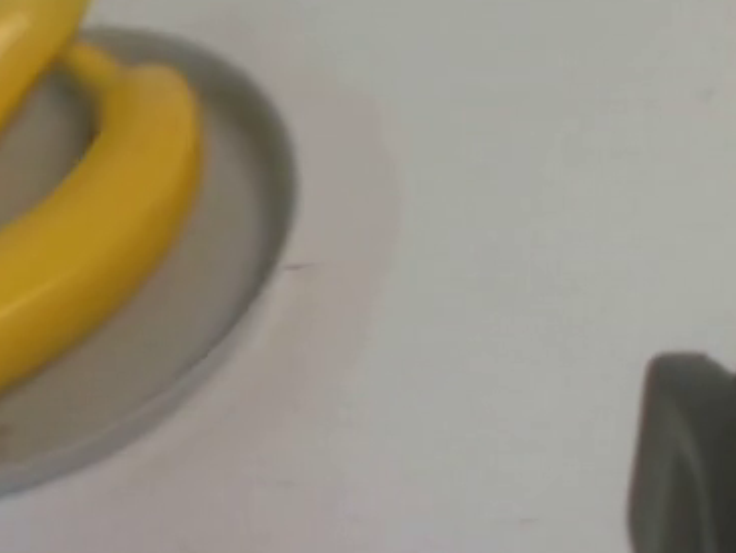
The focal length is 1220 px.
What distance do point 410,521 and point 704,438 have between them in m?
0.23

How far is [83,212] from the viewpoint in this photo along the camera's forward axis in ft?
1.18

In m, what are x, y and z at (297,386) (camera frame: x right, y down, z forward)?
(-0.021, 0.032, 0.359)

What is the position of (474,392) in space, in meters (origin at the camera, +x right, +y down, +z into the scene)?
(0.030, 0.033, 0.354)

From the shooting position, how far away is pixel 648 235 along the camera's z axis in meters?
0.39

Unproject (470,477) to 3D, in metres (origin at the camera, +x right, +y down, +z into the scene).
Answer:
(0.027, 0.054, 0.337)

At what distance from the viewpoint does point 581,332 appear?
14.38 inches

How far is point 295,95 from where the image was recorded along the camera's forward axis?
1.440ft

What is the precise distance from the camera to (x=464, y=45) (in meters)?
0.45

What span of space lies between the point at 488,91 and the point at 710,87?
2.90 inches

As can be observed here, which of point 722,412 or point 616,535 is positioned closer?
point 722,412

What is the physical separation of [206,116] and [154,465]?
135mm

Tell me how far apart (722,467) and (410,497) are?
0.798 feet

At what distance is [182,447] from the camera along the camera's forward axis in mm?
348

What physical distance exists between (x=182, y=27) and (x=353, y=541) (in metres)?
0.23

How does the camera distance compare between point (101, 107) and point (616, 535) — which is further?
point (101, 107)

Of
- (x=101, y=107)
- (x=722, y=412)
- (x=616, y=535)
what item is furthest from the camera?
(x=101, y=107)

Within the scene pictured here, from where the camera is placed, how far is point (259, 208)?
0.40 m

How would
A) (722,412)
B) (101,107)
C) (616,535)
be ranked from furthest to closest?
(101,107) > (616,535) > (722,412)

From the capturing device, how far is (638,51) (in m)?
0.44

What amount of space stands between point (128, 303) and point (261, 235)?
1.89 inches

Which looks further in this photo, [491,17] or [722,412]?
[491,17]

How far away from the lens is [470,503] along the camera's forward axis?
332 millimetres
